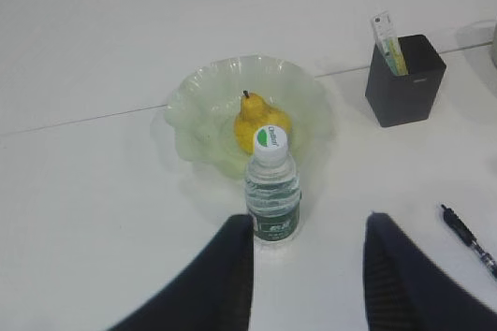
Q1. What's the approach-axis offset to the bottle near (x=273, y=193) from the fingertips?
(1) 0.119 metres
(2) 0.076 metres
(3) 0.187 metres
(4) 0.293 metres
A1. (4) 0.293 metres

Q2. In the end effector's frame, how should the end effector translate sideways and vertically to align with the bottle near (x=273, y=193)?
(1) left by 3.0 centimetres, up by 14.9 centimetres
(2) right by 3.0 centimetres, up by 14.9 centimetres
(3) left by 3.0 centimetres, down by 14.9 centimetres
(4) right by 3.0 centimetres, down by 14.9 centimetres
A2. (3) left by 3.0 centimetres, down by 14.9 centimetres

